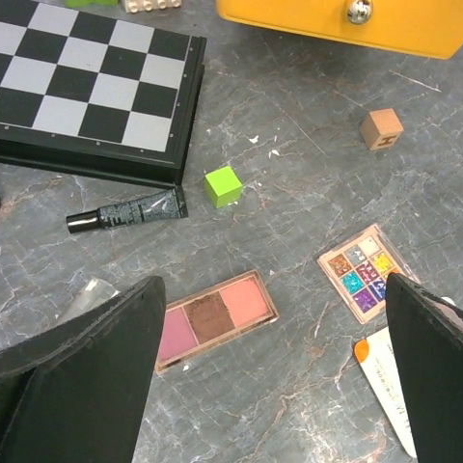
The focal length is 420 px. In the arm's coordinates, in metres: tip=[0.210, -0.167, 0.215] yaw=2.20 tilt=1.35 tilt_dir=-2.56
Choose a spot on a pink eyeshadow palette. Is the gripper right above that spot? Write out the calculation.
Pink eyeshadow palette: pixel (226, 311)
Going straight down, the gripper lands at: (221, 369)
Offset right in the image ≈ 0.000 m
Offset up in the image ≈ 0.044 m
Image right, in the arm's axes = (cos(yaw), sin(yaw)) = (cos(2.20), sin(2.20)) = (-0.589, 0.808)
Image up, in the arm's axes = (-sin(yaw), cos(yaw)) = (-0.808, -0.589)
Move = offset right * image right + offset up * image up = 0.000 * (-0.589, 0.808) + 0.044 * (-0.808, -0.589) = (-0.036, -0.026) m
Goal = tip + move = (0.210, -0.167) + (-0.036, -0.026) = (0.174, -0.193) m
Length of the move = sqrt((-0.036)^2 + (-0.026)^2) = 0.044 m
Lined up (within 0.02 m)? 0.044 >= 0.02, so no
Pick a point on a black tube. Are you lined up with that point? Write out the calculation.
Black tube: pixel (160, 206)
Going straight down, the gripper lands at: (221, 369)
Offset right in the image ≈ -0.060 m
Offset up in the image ≈ 0.129 m
Image right, in the arm's axes = (cos(yaw), sin(yaw)) = (cos(2.20), sin(2.20)) = (-0.589, 0.808)
Image up, in the arm's axes = (-sin(yaw), cos(yaw)) = (-0.808, -0.589)
Move = offset right * image right + offset up * image up = -0.060 * (-0.589, 0.808) + 0.129 * (-0.808, -0.589) = (-0.069, -0.124) m
Goal = tip + move = (0.210, -0.167) + (-0.069, -0.124) = (0.141, -0.291) m
Length of the move = sqrt((-0.069)^2 + (-0.124)^2) = 0.142 m
Lined up (within 0.02 m)? 0.142 >= 0.02, so no
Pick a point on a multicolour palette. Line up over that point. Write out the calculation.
Multicolour palette: pixel (359, 264)
Going straight down, the gripper lands at: (221, 369)
Offset right in the image ≈ 0.120 m
Offset up in the image ≈ 0.094 m
Image right, in the arm's axes = (cos(yaw), sin(yaw)) = (cos(2.20), sin(2.20)) = (-0.589, 0.808)
Image up, in the arm's axes = (-sin(yaw), cos(yaw)) = (-0.808, -0.589)
Move = offset right * image right + offset up * image up = 0.120 * (-0.589, 0.808) + 0.094 * (-0.808, -0.589) = (-0.147, 0.042) m
Goal = tip + move = (0.210, -0.167) + (-0.147, 0.042) = (0.063, -0.125) m
Length of the move = sqrt((-0.147)^2 + 0.042^2) = 0.153 m
Lined up before moving (within 0.02 m)? 0.153 >= 0.02, so no
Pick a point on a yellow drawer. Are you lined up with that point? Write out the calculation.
Yellow drawer: pixel (424, 28)
Going straight down, the gripper lands at: (221, 369)
Offset right in the image ≈ 0.148 m
Offset up in the image ≈ 0.265 m
Image right, in the arm's axes = (cos(yaw), sin(yaw)) = (cos(2.20), sin(2.20)) = (-0.589, 0.808)
Image up, in the arm's axes = (-sin(yaw), cos(yaw)) = (-0.808, -0.589)
Move = offset right * image right + offset up * image up = 0.148 * (-0.589, 0.808) + 0.265 * (-0.808, -0.589) = (-0.301, -0.037) m
Goal = tip + move = (0.210, -0.167) + (-0.301, -0.037) = (-0.091, -0.204) m
Length of the move = sqrt((-0.301)^2 + (-0.037)^2) = 0.303 m
Lined up (within 0.02 m)? 0.303 >= 0.02, so no
